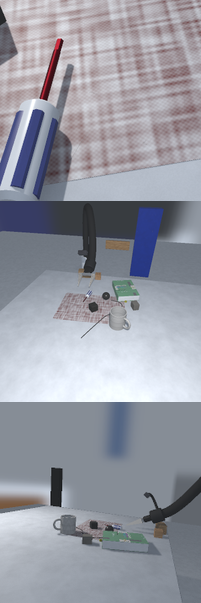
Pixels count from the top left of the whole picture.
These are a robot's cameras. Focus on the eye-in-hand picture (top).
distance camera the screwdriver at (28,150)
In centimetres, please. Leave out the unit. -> 21.8
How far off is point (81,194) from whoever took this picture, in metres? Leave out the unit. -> 0.223
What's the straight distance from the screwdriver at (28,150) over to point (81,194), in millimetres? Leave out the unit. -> 33
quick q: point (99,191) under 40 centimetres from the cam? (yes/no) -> Yes
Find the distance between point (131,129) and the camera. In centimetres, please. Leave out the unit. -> 24.3
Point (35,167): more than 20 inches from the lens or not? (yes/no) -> No
